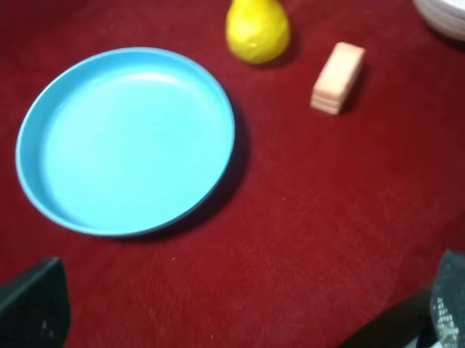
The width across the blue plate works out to 21.1 cm.
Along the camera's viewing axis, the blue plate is 46.1 cm out.
